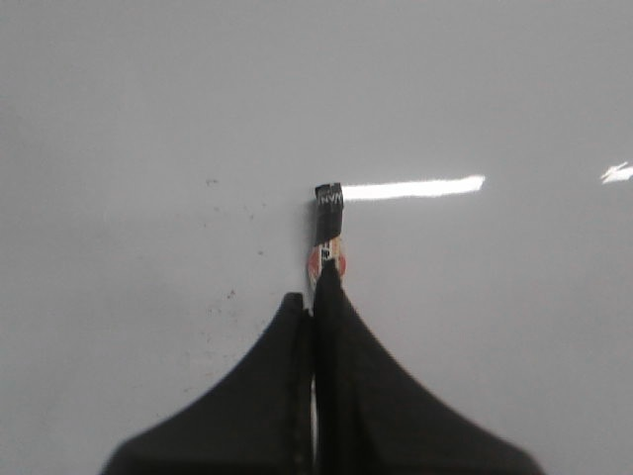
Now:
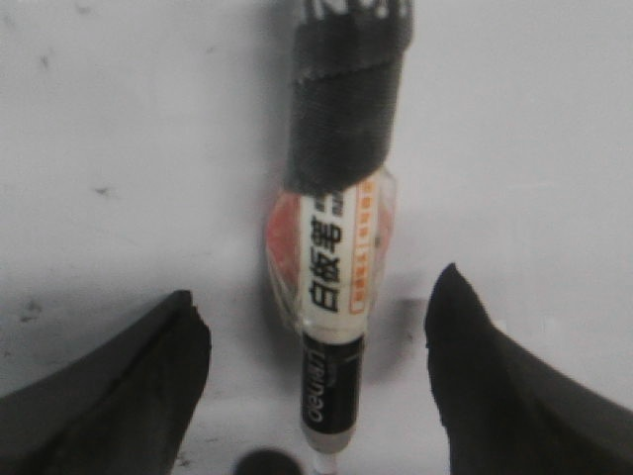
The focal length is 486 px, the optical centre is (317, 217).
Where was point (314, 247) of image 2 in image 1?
[323, 258]
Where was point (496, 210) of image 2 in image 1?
[379, 259]
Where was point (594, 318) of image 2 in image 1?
[422, 301]
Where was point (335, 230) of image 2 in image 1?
[328, 252]
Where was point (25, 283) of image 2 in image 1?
[232, 284]
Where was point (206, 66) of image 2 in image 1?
[293, 217]
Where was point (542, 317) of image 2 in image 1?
[403, 300]
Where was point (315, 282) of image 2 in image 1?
[323, 269]
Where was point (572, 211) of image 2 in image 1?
[404, 259]
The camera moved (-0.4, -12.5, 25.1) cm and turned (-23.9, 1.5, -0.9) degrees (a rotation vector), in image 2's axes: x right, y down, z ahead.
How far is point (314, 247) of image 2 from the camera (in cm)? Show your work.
Match in image 1: (323, 258)
Lens distortion: small
Without the rotation = (323, 258) rotated by (23.9, -1.5, 0.9) degrees = (311, 49)
Shift in y = 49 - 247 = -198 px
Pixels from centre = 49 - 217 = -168 px
Depth = (focal length · move down - pixels from centre · move ahead) / shift = (486 · (-12.5) - (-168) · 25.1) / (-198) = (-6075 - (-4216.8)) / (-198) = -1858.2 / (-198) = 9.4 cm
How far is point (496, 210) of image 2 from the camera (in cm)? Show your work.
Match in image 1: (379, 259)
Lens distortion: small
Without the rotation = (379, 259) rotated by (23.9, -1.5, 0.9) degrees = (370, 51)
Shift in y = 51 - 210 = -159 px
Pixels from centre = 51 - 217 = -166 px
Depth = (focal length · move down - pixels from centre · move ahead) / shift = (486 · (-12.5) - (-166) · 25.1) / (-159) = (-6075 - (-4166.6)) / (-159) = -1908.4 / (-159) = 12.0 cm
